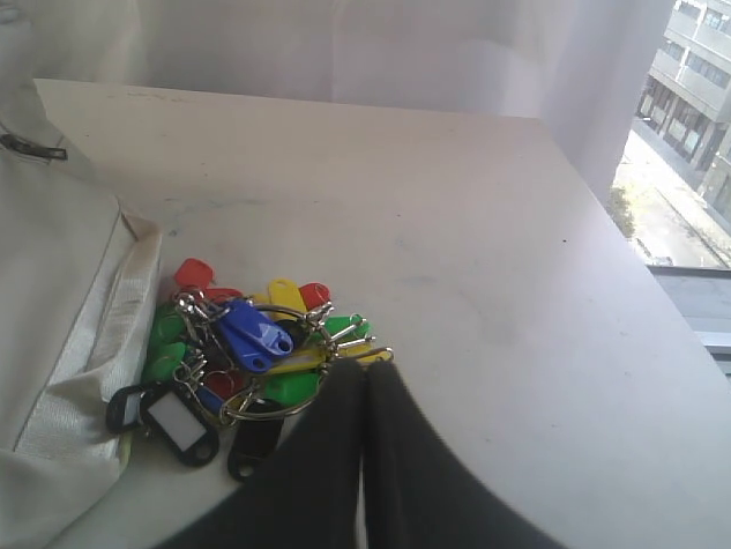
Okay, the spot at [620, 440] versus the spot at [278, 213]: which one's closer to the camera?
The spot at [620, 440].

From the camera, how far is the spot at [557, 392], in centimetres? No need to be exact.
Roughly 35 centimeters.

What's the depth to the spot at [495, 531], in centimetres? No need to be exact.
Roughly 6 centimeters.

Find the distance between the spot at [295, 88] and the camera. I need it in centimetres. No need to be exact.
Roughly 75 centimeters.

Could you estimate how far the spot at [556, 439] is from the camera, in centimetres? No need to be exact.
Roughly 32 centimeters.

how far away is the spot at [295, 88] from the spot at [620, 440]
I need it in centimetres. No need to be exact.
Roughly 59 centimeters.

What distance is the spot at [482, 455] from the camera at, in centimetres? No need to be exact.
Roughly 31 centimeters.

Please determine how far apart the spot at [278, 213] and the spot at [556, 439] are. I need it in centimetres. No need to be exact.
Roughly 29 centimeters.

